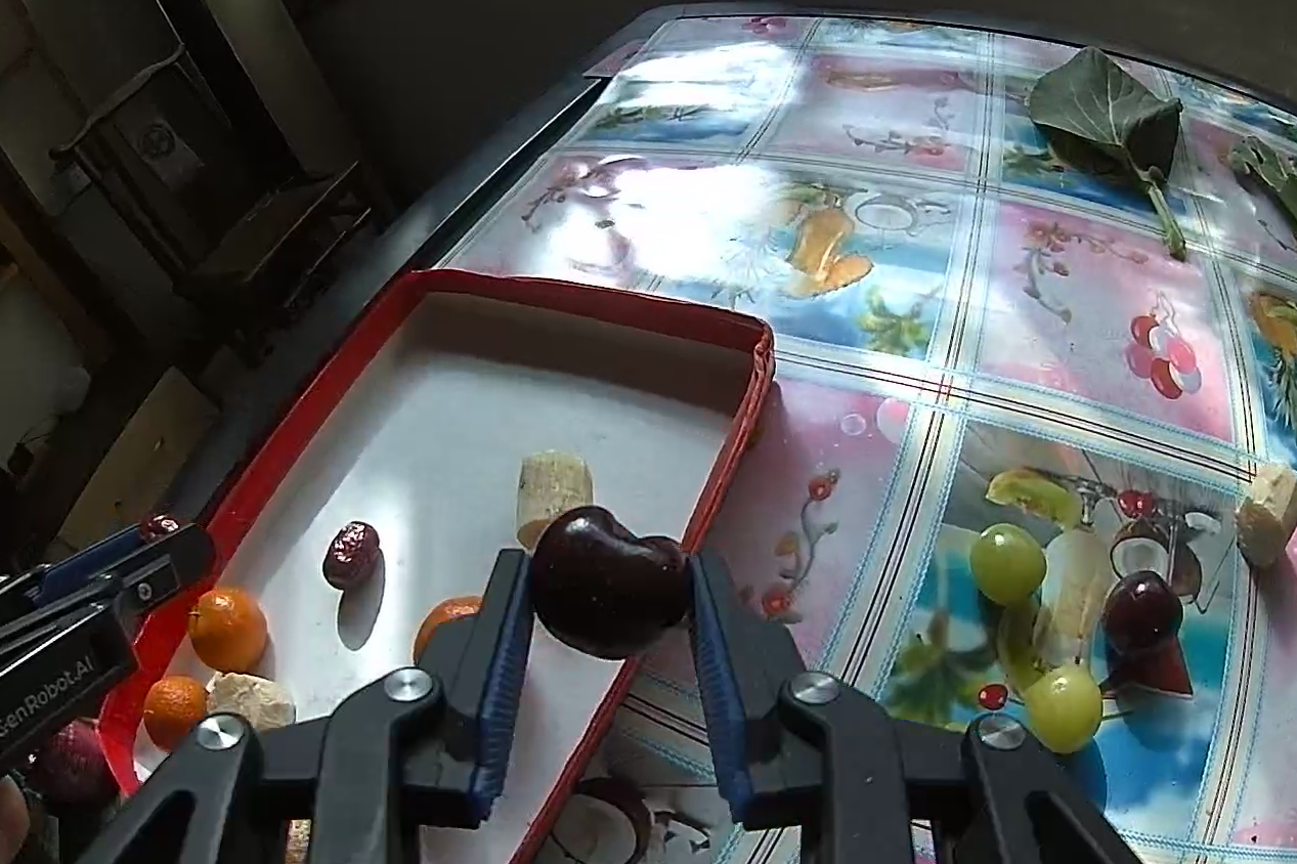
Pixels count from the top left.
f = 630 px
Operator: Is the breadth of the dark cherry smaller than 2.1 in?
Robot: Yes.
Operator: In the actual world, the dark cherry @ (x=609, y=582) is how far from the glossy fruit-print cloth @ (x=1074, y=332) (inches)?
Robot: Around 9.1 in.
